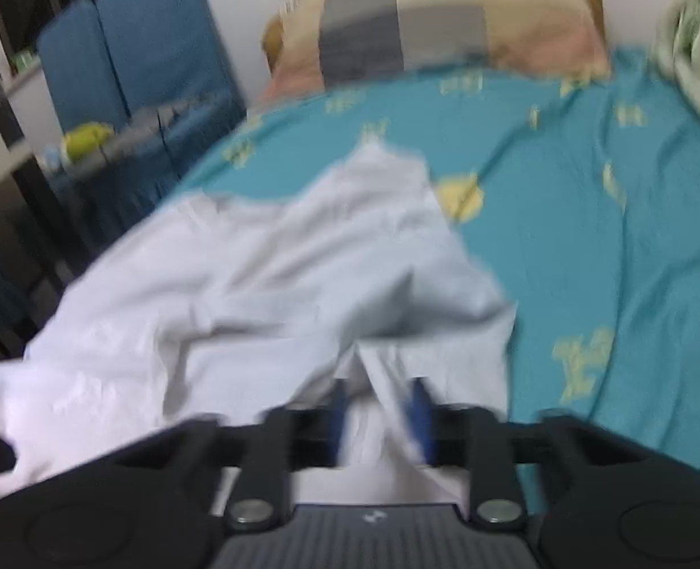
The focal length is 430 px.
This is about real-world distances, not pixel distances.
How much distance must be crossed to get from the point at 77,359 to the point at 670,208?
0.52m

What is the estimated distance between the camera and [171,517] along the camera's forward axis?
0.05 metres

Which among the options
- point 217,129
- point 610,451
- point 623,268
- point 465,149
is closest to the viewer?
point 610,451

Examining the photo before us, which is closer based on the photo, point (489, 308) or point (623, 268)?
point (489, 308)

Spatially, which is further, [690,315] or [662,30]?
[662,30]

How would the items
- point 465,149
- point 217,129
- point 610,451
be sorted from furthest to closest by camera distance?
point 217,129, point 465,149, point 610,451

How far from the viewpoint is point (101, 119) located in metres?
1.15

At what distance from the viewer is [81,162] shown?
925mm

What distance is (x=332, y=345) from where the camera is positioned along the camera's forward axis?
20.9 centimetres

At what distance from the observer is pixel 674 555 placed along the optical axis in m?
0.04

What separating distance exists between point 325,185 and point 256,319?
135 millimetres

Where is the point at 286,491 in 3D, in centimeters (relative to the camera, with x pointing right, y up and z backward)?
(-1.1, -3.3, -6.2)

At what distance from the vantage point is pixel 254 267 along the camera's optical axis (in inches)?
11.00

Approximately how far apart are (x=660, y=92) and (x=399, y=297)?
566mm

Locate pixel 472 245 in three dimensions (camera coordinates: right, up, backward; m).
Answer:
(0.090, 0.029, -0.303)

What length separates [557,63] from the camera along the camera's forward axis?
61.2cm

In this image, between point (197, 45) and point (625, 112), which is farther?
point (197, 45)

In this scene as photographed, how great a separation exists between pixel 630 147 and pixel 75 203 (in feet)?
3.82

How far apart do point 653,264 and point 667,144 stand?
21.2cm

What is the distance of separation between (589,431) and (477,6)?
86.3cm

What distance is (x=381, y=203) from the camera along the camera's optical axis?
0.998 ft

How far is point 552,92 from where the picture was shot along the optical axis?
536 millimetres

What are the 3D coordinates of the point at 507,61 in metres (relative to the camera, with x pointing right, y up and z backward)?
(0.279, 0.405, -0.651)
